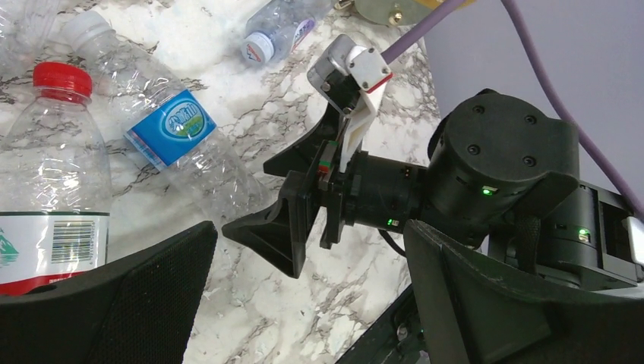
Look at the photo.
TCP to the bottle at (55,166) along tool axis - 70 millimeters
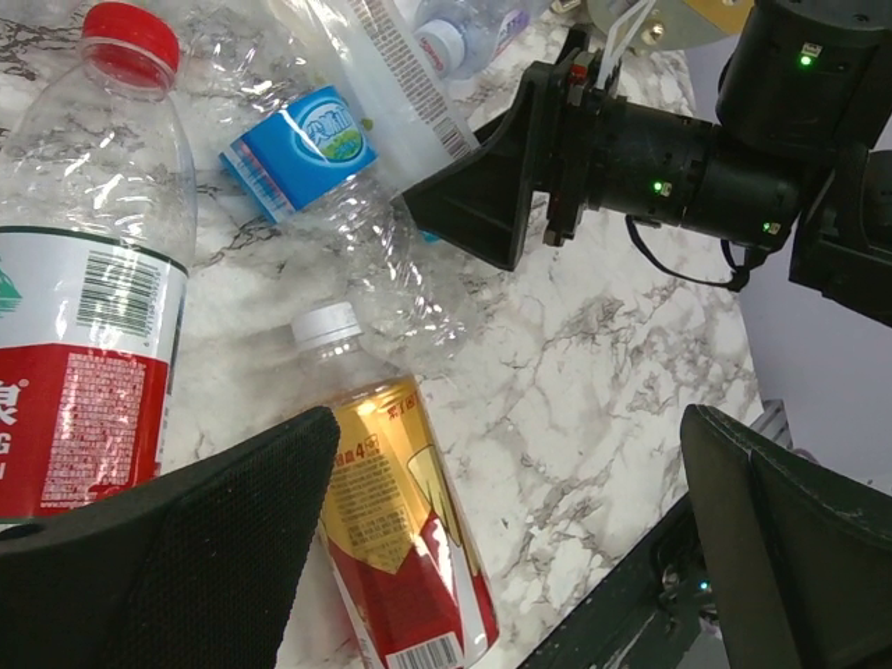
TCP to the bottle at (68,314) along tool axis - 48 millimeters
